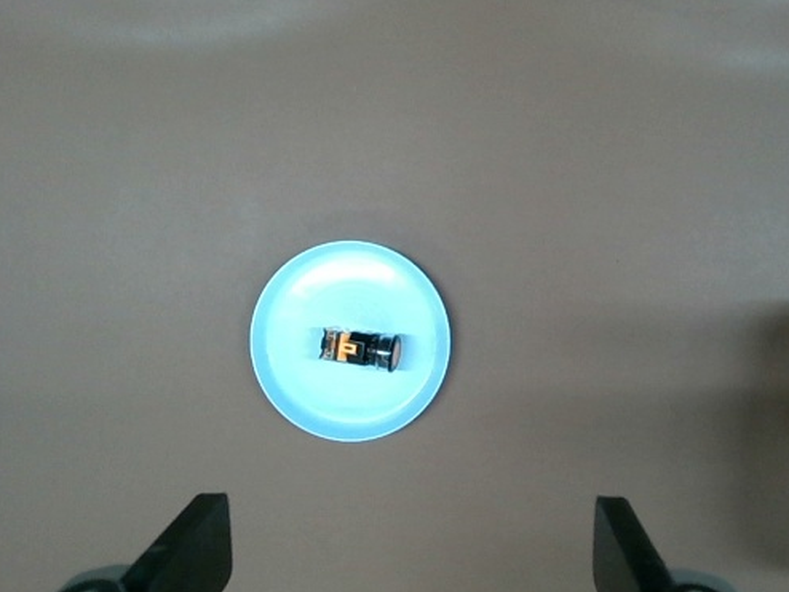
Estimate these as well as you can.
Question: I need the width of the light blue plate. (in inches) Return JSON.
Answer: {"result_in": 7.4}

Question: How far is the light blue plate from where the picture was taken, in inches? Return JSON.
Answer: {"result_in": 23.0}

